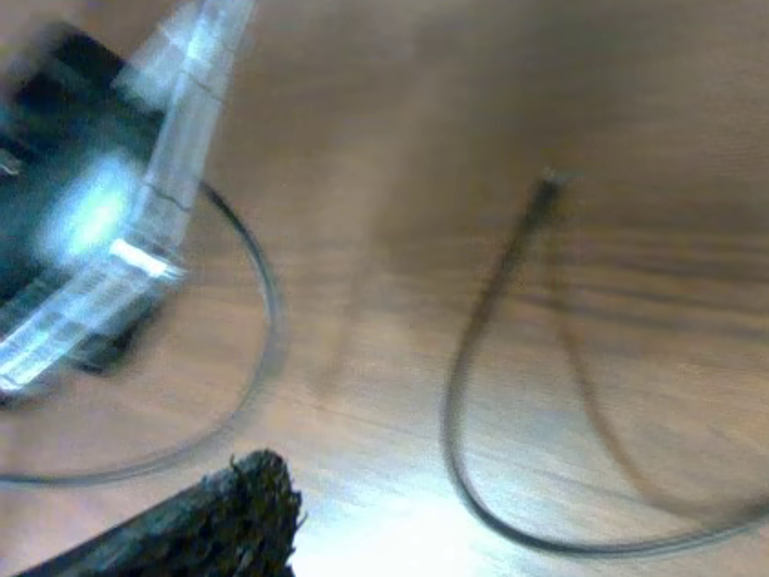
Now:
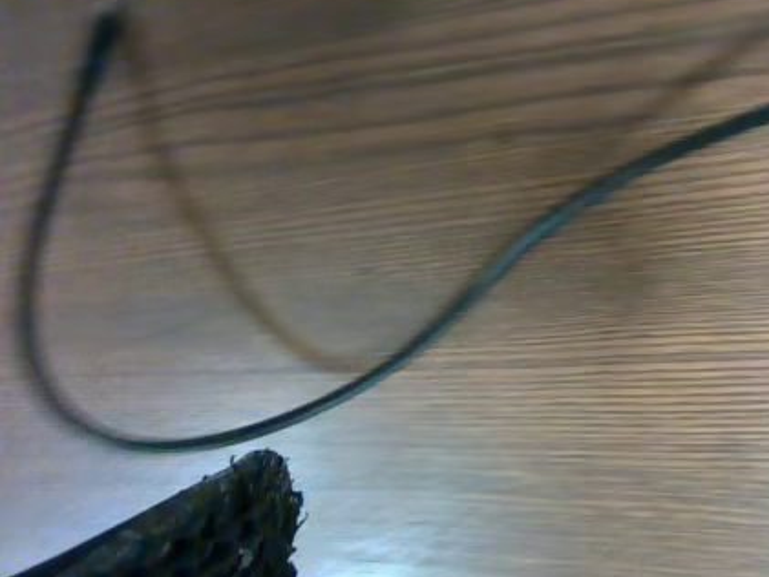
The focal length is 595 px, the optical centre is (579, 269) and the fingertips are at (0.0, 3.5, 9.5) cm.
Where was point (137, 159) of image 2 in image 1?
[540, 289]
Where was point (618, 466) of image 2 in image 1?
out of view
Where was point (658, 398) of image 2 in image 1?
out of view
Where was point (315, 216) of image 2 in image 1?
[681, 374]
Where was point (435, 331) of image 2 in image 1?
out of view
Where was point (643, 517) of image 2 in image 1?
out of view
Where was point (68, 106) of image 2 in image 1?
[503, 238]
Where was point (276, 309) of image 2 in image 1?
[626, 441]
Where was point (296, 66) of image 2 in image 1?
[694, 247]
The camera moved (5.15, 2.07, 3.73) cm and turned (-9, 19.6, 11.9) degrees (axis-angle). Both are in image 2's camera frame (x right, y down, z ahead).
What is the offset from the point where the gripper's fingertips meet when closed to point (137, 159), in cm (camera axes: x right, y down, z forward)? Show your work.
In image 1: (540, 289)
Lens distortion: small
Corrected for the turn = (540, 289) rotated by (9, -19.6, -11.9) degrees = (318, 224)
Shift in x = 318 - 137 = 181 px
Pixels from centre = 318 - 579 = -261 px
Depth = (focal length × move right - pixels from centre × move ahead) / shift = (595 × 5.15 - (-261) × 3.73) / 181 = (3064.25 - (-973.53)) / 181 = 4037.78 / 181 = 22.3 cm
Right of the camera ≈ -16.8 cm
Down from the camera ≈ -4.2 cm
Offset = (right, down, depth) - fingertips = (-16.8, -4.2, 22.3) - (0.0, 3.5, 9.5) = (-16.8, -7.7, 12.8) cm
Between the fingers? no
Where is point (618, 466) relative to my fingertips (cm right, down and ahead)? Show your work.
In image 1: out of view, so can't triangulate
Depth by eye ≈ 17.7 cm
Right of the camera = (x - centre x) × depth / focal length = (618 - 579) × 17.7 / 595 = 1.2 cm
Down from the camera = (y - centre y) × depth / focal length = (466 - 269) × 17.7 / 595 = 5.9 cm
Offset = (right, down, depth) - fingertips = (1.2, 5.9, 17.7) - (0.0, 3.5, 9.5) = (1.2, 2.4, 8.2) cm
Between the fingers? no
